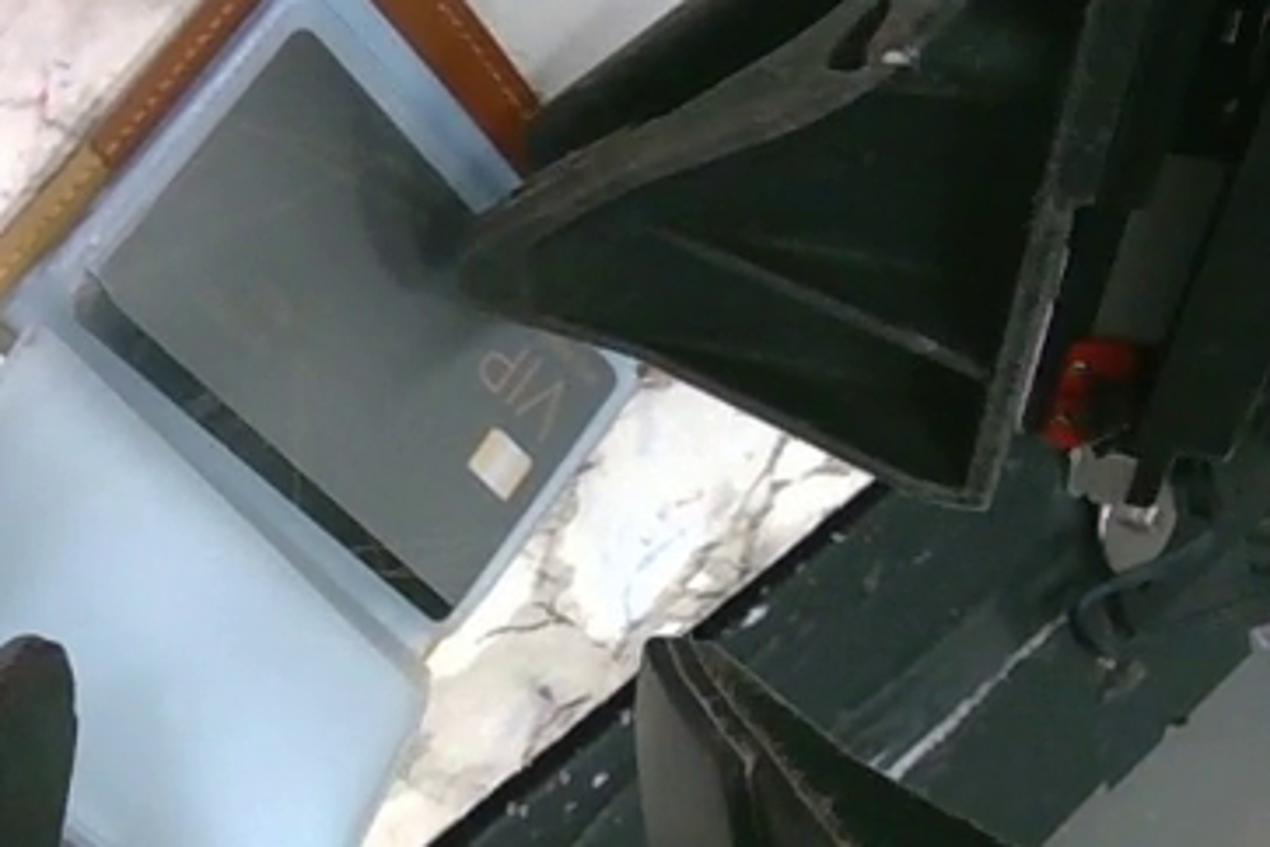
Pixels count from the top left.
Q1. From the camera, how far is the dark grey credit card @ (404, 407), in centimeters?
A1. Roughly 24.2 centimeters.

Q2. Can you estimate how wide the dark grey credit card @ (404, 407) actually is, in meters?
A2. Best guess: 0.054 meters.

